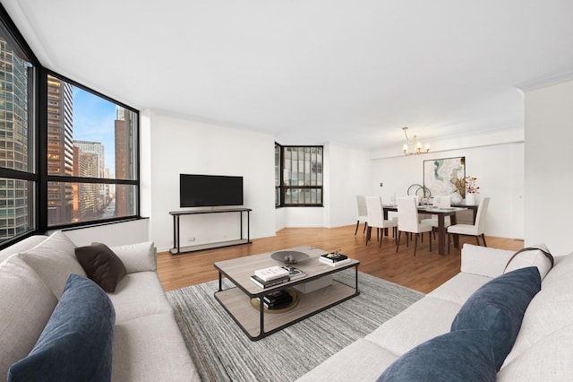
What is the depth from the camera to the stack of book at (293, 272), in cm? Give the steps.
Opposite edges: (283, 266), (305, 275)
Physical size across the line of sight ~ 20.2 cm
Size in pixels = sqrt((305 - 283)**2 + (275 - 266)**2) = 24 px
Focal length ~ 240 px
Distance from the camera = focal length * physical size / size in pixels = 240 * 20.2 / 24 = 202.0 cm
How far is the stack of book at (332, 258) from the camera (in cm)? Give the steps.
Opposite edges: (318, 259), (350, 259)
Physical size across the line of sight ~ 30.1 cm
Size in pixels = 350 - 318 = 32 px
Distance from the camera = focal length * physical size / size in pixels = 240 * 30.1 / 32 = 225.8 cm
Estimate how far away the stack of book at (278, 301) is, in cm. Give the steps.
Opposite edges: (264, 304), (292, 296)
Physical size across the line of sight ~ 26.1 cm
Size in pixels = sqrt((292 - 264)**2 + (304 - 296)**2) = 29 px
Distance from the camera = focal length * physical size / size in pixels = 240 * 26.1 / 29 = 216.0 cm
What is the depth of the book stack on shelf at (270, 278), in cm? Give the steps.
Opposite edges: (253, 281), (289, 271)
Physical size across the line of sight ~ 28.1 cm
Size in pixels = sqrt((289 - 253)**2 + (281 - 271)**2) = 37 px
Distance from the camera = focal length * physical size / size in pixels = 240 * 28.1 / 37 = 182.3 cm
